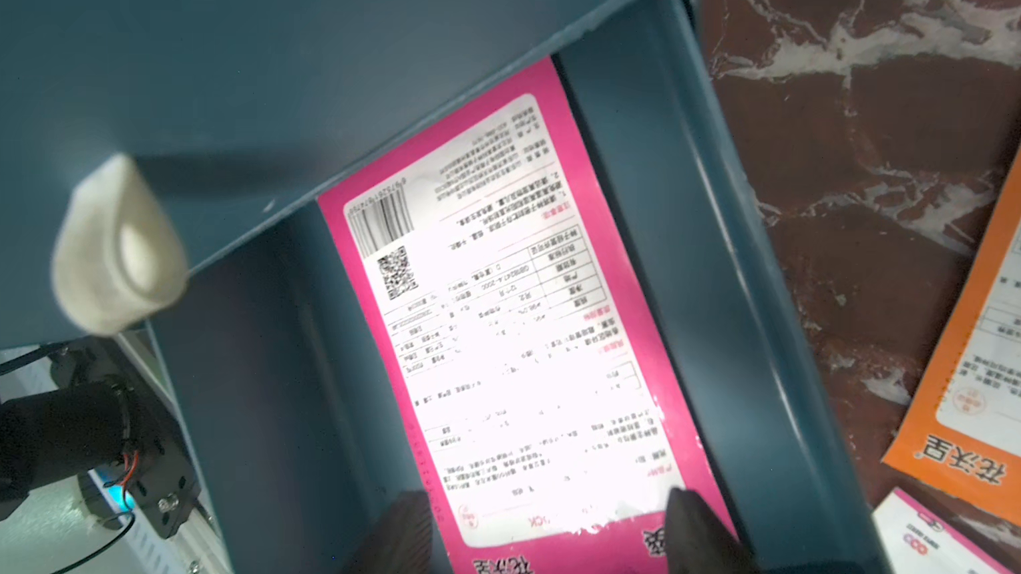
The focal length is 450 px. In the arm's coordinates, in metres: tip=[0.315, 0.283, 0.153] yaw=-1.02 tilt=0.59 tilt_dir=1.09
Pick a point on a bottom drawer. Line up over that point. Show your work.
Bottom drawer: pixel (269, 352)
Where the gripper would land: (607, 422)
Error right in the picture ≈ -0.126 m
Error up in the picture ≈ 0.018 m
Picture right, in the arm's axes = (cos(yaw), sin(yaw)) = (cos(-1.02), sin(-1.02)) = (0.523, -0.852)
Picture up, in the arm's axes = (-sin(yaw), cos(yaw)) = (0.852, 0.523)
Move = error right × picture right + error up × picture up = -0.126 × (0.523, -0.852) + 0.018 × (0.852, 0.523) = (-0.051, 0.117) m
Goal = tip + move = (0.315, 0.283) + (-0.051, 0.117) = (0.264, 0.400) m
Distance to move = √((-0.051)² + 0.117²) = 0.128 m
Lined up already (within 0.02 m)? 0.128 ≥ 0.02, so no
